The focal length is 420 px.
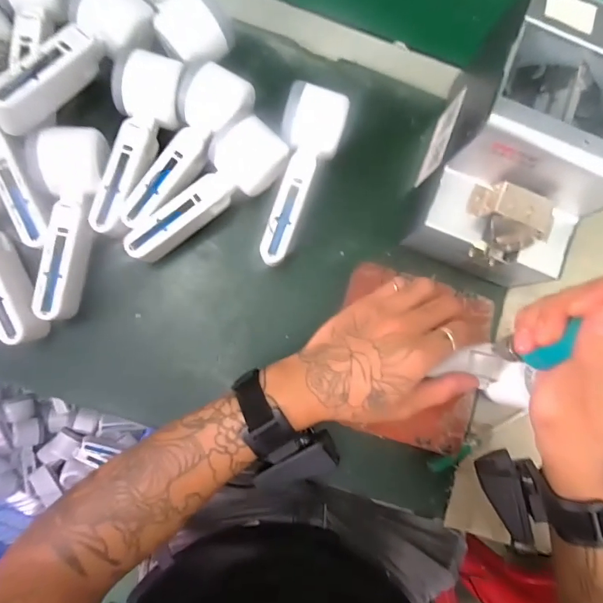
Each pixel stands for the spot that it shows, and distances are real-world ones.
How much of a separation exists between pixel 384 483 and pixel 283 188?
29.4 cm

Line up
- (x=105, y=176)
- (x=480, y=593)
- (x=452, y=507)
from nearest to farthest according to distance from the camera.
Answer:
(x=105, y=176)
(x=452, y=507)
(x=480, y=593)

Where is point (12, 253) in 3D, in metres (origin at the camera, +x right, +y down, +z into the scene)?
(-0.253, -0.042, 0.365)

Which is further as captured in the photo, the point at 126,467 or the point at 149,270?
the point at 149,270

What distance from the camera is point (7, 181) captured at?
1.139 ft

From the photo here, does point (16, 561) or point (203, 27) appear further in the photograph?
point (203, 27)

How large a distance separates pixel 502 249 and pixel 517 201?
1.71 inches

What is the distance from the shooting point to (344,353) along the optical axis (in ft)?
1.041

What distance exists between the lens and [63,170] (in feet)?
1.144

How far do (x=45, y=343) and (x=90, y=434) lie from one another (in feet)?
1.854

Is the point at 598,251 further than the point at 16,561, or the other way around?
the point at 598,251

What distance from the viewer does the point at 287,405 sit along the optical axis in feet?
1.028

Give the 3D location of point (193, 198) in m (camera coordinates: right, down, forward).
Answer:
(-0.093, -0.089, 0.361)

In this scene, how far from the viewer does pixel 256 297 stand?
396 millimetres

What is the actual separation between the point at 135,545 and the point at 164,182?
11.31 inches

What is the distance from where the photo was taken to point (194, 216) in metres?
0.367

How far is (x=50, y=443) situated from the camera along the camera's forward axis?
856 millimetres

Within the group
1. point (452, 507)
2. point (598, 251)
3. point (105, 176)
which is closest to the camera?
point (105, 176)

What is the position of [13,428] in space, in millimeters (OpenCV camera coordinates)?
(-585, 258, 846)

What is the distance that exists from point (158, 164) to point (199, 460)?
24.9cm

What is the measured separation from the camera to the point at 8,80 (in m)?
0.310

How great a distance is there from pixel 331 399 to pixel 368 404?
0.028m

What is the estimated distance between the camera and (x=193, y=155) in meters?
0.366
